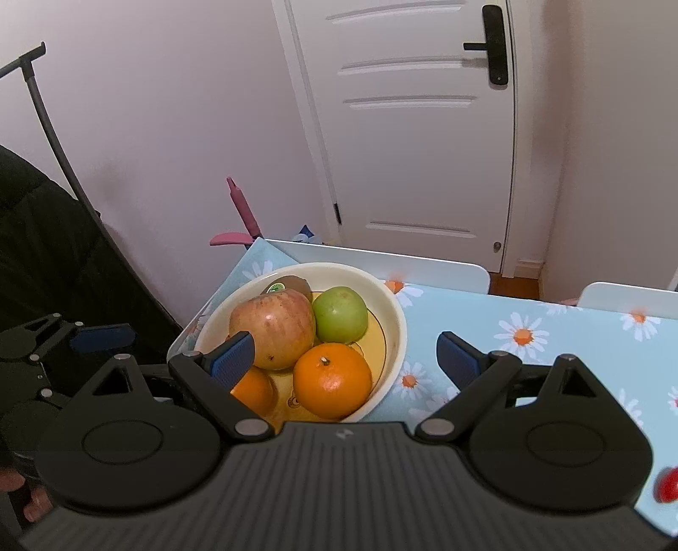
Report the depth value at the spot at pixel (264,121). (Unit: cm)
About 102.6 cm
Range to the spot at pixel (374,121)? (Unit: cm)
About 111.5 cm
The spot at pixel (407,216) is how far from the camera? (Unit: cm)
About 134.8 cm
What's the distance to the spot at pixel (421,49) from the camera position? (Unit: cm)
About 86.5 cm
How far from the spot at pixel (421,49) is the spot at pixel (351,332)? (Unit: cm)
About 100.6 cm
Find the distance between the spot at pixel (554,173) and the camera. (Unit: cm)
About 93.3 cm
